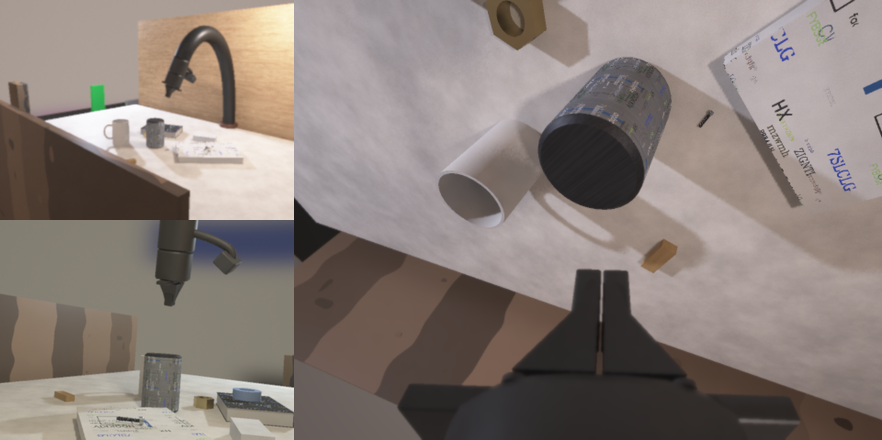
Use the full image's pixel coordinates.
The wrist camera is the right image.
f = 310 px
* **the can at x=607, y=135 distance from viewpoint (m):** 0.18
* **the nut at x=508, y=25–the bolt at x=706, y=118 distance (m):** 0.18
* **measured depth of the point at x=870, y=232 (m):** 0.28
